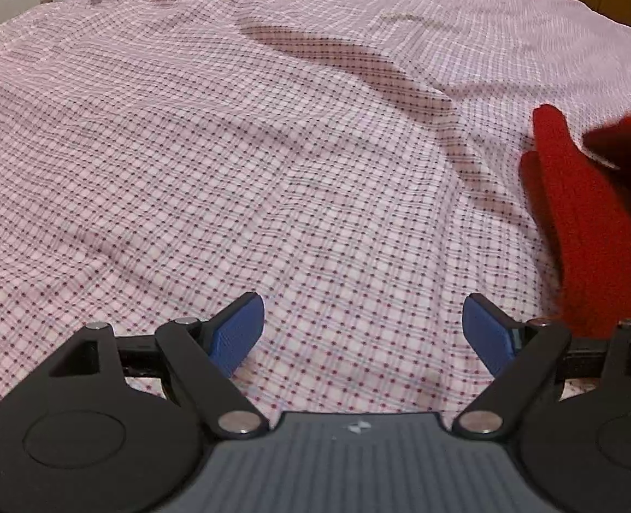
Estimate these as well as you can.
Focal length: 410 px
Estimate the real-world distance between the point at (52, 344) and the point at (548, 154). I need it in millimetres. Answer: Looks like 341 mm.
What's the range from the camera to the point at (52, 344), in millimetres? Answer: 166 mm from the camera.
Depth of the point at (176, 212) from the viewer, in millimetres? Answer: That's 236 mm.
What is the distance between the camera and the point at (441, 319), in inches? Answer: 8.1 in from the camera.
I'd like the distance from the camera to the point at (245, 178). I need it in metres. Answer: I'd estimate 0.259 m.
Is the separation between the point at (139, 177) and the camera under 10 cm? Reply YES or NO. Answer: NO
